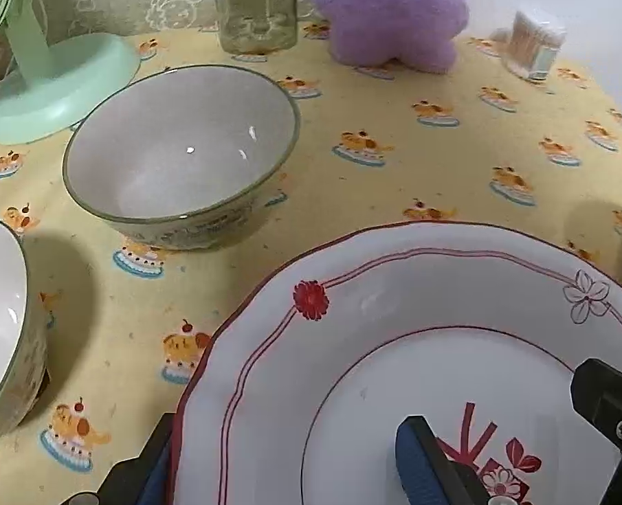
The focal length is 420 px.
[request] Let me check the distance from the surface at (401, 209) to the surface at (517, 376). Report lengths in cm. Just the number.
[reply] 15.2
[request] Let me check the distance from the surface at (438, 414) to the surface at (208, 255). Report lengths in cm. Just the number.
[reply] 16.4
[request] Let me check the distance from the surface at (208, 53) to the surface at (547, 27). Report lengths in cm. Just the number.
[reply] 33.4
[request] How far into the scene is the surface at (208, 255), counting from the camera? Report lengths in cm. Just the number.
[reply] 24.3
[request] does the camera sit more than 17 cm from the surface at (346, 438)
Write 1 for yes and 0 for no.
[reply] 0
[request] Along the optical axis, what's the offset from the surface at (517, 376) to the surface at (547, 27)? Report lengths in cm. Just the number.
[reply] 19.6
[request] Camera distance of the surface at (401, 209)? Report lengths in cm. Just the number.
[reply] 26.7
